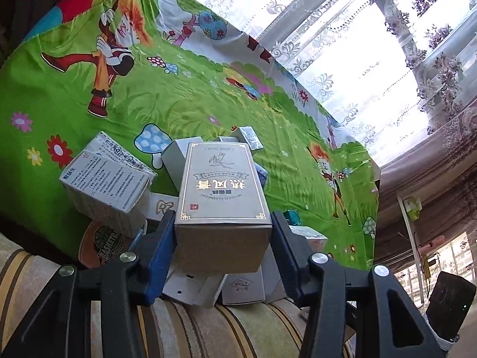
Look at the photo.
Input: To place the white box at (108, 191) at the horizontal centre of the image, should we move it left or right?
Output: right
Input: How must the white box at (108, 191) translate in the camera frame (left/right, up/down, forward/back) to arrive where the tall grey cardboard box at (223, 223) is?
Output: right by 8.1 cm, then down by 0.9 cm, then back by 3.4 cm
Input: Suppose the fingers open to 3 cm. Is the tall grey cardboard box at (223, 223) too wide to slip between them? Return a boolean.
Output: true
